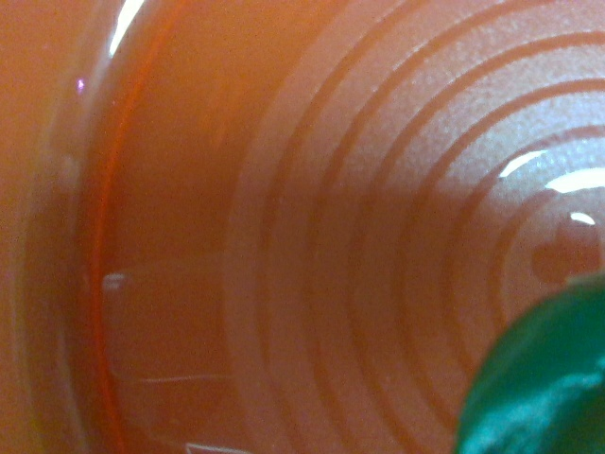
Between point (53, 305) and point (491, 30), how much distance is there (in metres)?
0.076

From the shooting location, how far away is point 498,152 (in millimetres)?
86

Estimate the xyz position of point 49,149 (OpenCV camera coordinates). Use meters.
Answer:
(-0.038, -0.012, 0.086)

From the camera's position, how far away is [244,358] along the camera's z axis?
0.087 m

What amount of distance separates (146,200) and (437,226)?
4.4 cm

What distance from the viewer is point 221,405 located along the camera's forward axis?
3.42 inches

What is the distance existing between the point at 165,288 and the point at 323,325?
0.080 feet

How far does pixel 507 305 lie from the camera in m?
0.086

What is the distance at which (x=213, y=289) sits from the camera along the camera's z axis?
8.7 cm

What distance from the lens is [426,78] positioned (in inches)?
3.37

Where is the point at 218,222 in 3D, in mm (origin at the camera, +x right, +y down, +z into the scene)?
(-13, -1, 86)

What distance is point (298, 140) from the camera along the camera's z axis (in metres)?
0.086

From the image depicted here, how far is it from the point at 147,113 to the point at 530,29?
5.8cm

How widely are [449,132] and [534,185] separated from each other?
0.048ft

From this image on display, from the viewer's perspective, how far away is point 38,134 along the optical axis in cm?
8.6

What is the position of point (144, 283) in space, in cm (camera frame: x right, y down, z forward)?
(-2.4, 0.8, 8.7)

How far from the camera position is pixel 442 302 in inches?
3.39

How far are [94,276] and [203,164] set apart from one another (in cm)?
2.4
